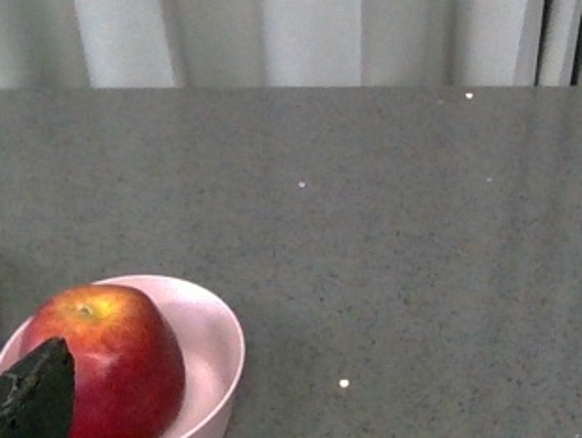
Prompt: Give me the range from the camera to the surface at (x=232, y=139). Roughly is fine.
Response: About 66 cm.

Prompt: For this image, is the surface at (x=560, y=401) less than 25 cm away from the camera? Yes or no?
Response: No.

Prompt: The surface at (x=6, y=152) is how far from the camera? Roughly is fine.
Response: About 65 cm.

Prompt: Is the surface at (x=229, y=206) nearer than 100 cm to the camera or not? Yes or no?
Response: Yes.

